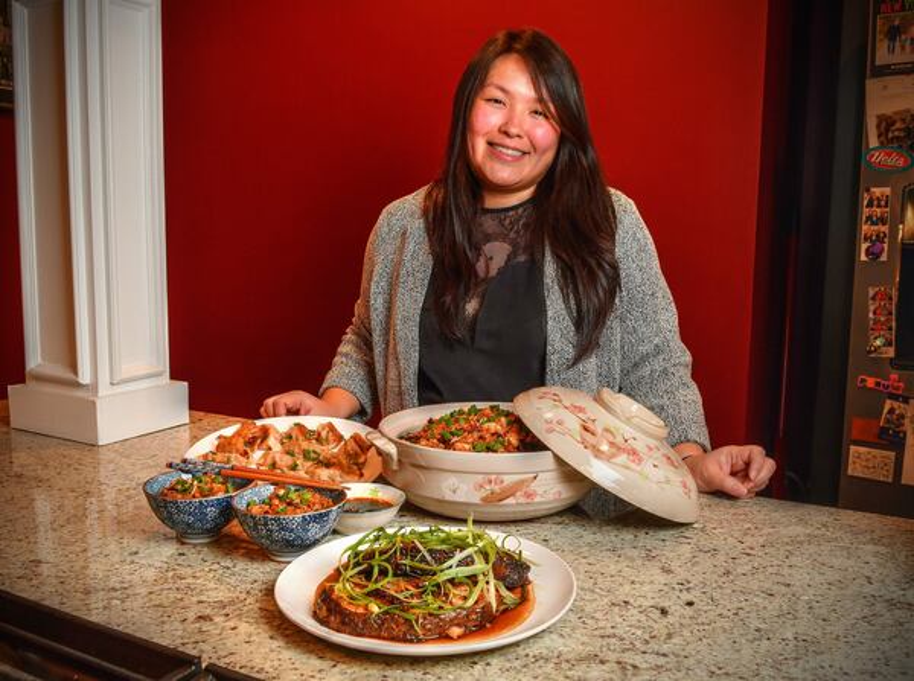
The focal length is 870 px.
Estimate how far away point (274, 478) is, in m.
1.160
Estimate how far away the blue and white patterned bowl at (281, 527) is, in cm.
105.1
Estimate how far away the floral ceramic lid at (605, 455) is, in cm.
114.9
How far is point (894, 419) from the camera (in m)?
2.543
